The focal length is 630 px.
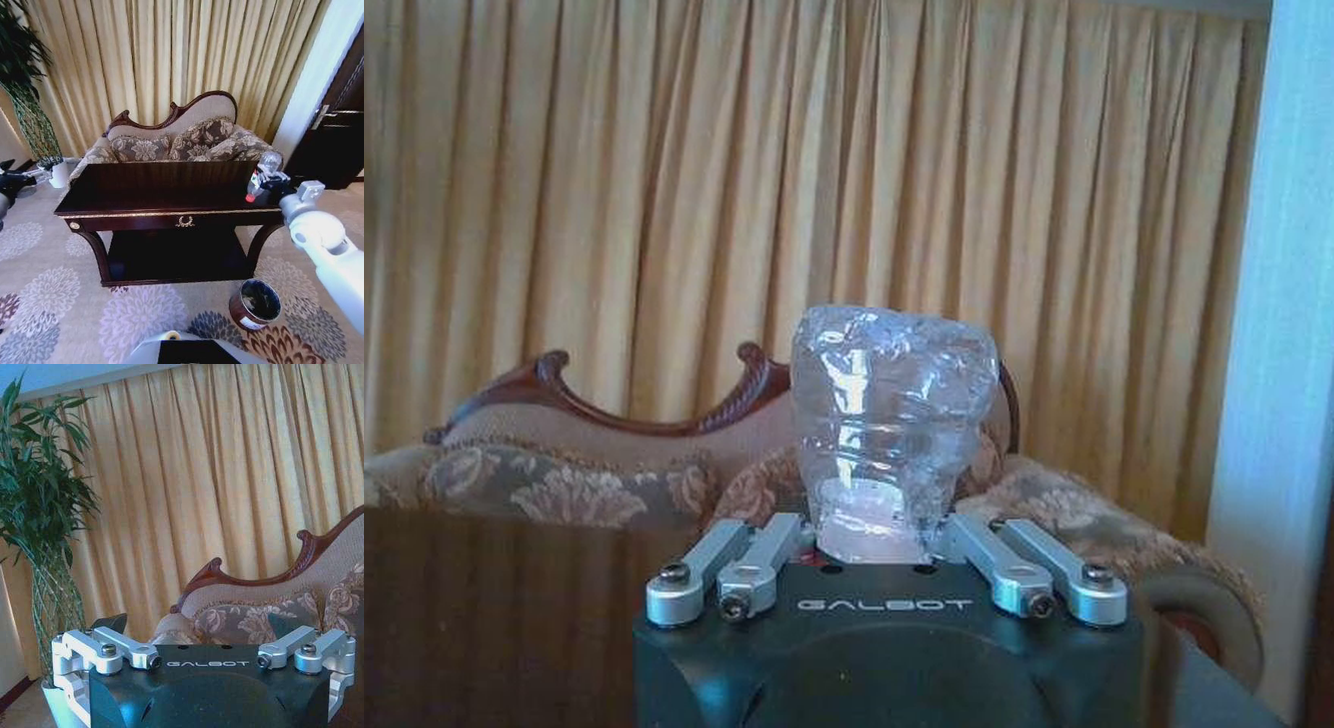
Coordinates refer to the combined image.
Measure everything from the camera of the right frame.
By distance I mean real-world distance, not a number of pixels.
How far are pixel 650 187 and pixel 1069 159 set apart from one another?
158.6 cm

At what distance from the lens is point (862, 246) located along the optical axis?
240.6 centimetres

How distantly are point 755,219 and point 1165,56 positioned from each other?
169.8 cm

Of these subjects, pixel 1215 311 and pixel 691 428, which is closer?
pixel 691 428

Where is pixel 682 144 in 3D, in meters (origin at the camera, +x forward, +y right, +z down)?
(2.333, -0.623, -0.817)

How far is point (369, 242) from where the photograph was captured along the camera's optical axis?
88.54 inches

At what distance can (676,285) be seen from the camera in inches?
92.93

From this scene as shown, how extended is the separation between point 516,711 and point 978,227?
7.567 ft

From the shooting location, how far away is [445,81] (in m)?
2.239

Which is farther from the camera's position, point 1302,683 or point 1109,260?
point 1109,260

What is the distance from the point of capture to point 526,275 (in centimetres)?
230.2

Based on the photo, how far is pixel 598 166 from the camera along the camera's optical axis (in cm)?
230.6

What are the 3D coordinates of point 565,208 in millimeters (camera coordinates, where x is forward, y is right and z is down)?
(2307, -1052, -579)

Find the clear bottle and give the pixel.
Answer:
(893, 416)

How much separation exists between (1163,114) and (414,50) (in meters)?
2.793

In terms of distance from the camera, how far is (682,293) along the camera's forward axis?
2.355 metres

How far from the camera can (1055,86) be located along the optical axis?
7.918ft

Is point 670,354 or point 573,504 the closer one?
point 573,504
